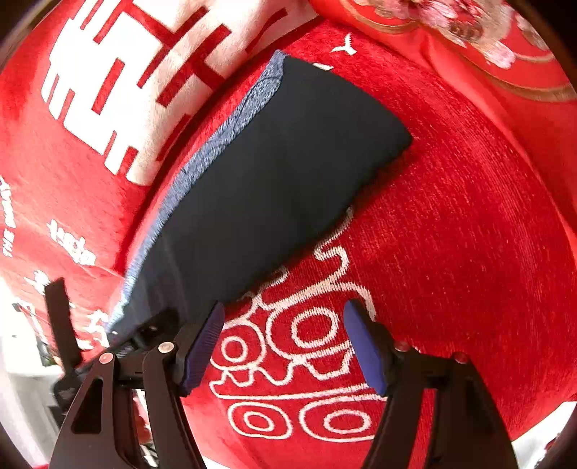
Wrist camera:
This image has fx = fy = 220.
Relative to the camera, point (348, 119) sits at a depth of 0.13 metres.
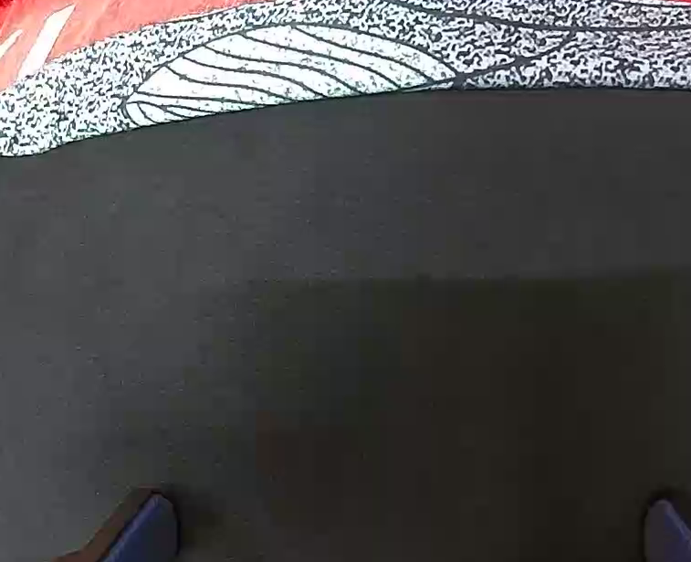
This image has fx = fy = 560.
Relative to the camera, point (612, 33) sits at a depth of 0.12 metres.
